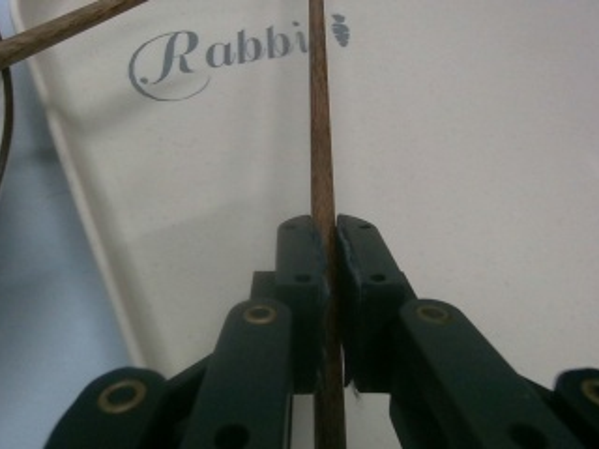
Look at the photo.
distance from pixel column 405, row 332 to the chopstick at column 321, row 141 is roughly 0.072 m
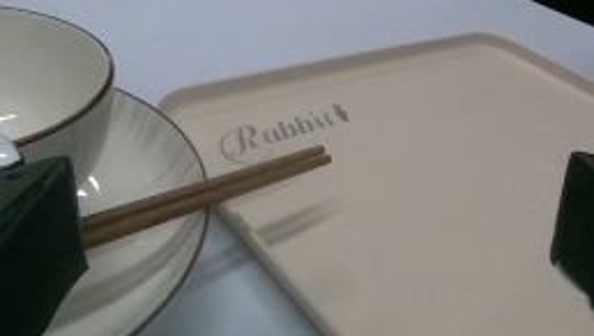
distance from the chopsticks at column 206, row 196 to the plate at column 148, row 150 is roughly 0.058 m
